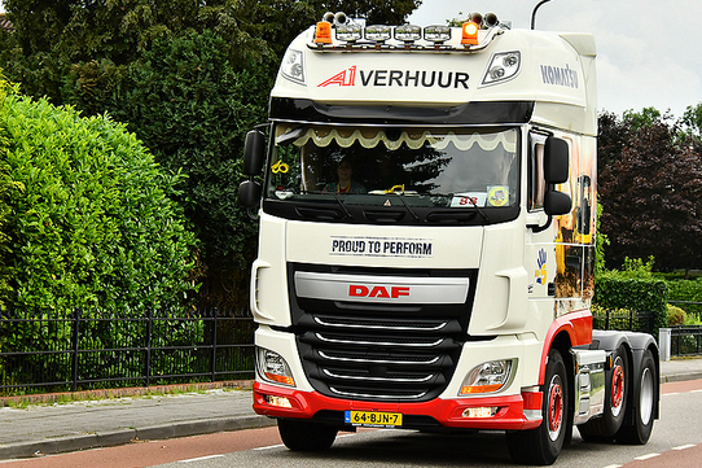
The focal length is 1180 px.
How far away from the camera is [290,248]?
34.8 ft

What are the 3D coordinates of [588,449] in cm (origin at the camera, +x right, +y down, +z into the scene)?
(267, 242, 1325)

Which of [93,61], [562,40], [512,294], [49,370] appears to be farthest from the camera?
[93,61]

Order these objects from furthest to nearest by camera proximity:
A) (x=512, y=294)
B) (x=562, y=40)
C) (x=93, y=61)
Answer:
1. (x=93, y=61)
2. (x=562, y=40)
3. (x=512, y=294)

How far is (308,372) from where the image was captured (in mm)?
10613

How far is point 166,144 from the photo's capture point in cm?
2156

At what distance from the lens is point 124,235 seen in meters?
17.5

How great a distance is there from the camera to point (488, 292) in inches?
404

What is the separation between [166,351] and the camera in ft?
58.3

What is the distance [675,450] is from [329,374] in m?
4.85

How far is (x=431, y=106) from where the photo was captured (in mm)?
10603

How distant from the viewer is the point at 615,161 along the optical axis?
208 ft

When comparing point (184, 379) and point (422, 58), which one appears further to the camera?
point (184, 379)

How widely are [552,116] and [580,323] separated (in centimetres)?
226

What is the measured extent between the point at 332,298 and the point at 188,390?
288 inches

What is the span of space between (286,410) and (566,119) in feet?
13.1

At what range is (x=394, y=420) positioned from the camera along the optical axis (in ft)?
34.0

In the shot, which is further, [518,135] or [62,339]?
[62,339]

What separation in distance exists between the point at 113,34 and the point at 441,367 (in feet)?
54.1

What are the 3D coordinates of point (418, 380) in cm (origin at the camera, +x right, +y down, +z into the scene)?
(60, 128, 1037)

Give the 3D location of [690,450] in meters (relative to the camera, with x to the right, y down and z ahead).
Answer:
(3.83, 2.44, 13.26)

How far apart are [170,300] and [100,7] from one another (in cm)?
899

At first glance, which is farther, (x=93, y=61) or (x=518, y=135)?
(x=93, y=61)
